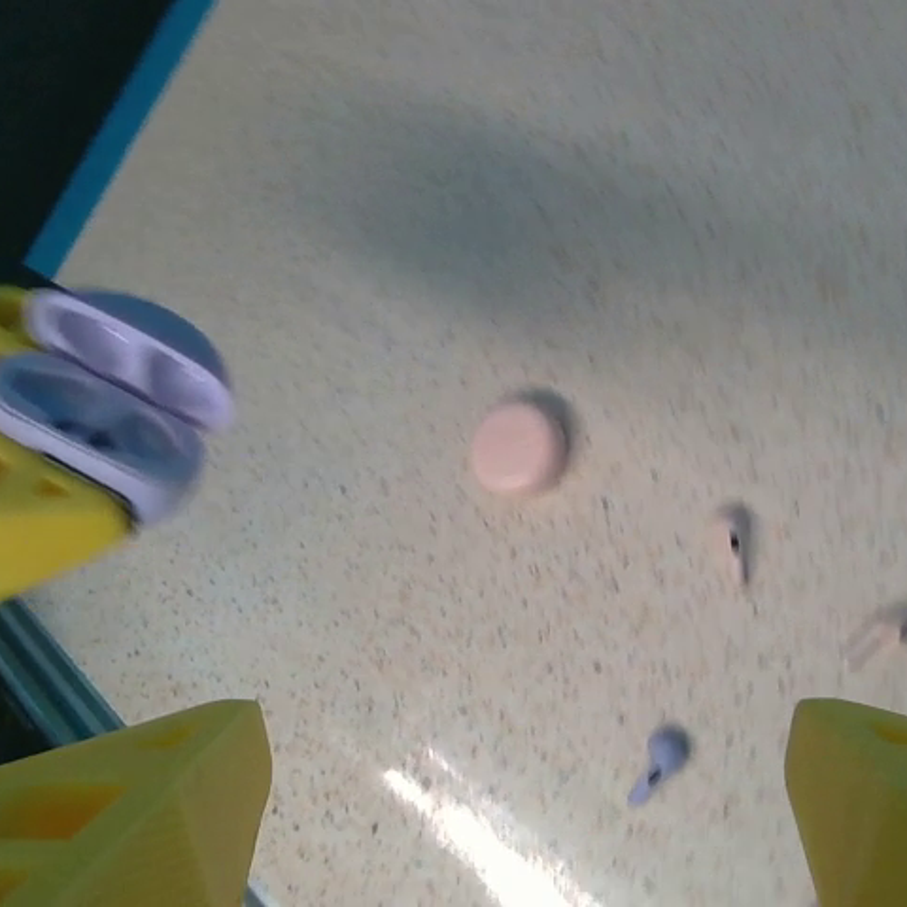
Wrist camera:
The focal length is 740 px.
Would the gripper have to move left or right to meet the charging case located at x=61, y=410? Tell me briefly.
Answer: left
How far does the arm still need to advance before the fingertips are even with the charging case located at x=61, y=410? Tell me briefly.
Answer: Approx. 0.084 metres.
